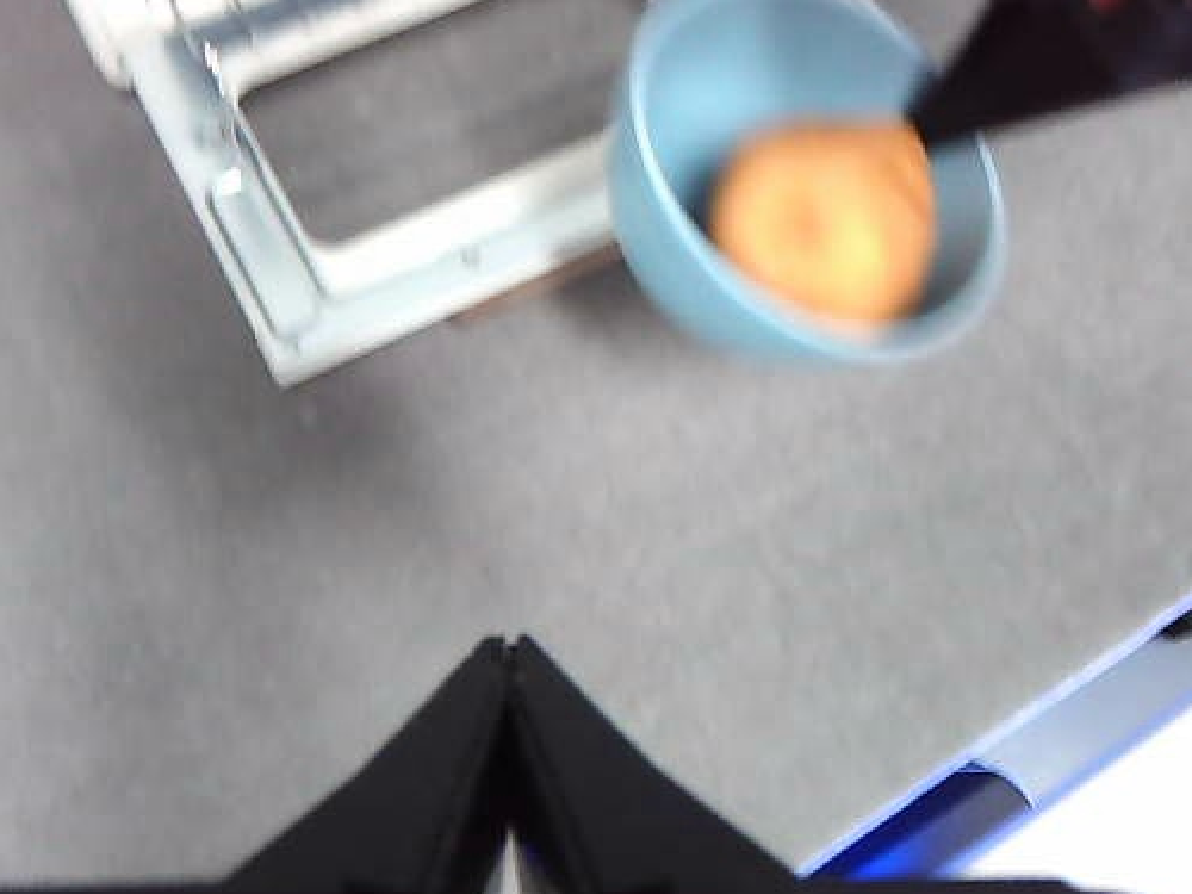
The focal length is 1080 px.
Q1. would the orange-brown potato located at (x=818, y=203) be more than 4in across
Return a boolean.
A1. false

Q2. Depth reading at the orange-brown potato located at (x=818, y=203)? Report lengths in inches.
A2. 13in, roughly.

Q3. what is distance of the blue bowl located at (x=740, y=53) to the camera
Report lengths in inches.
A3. Roughly 15in from the viewpoint.

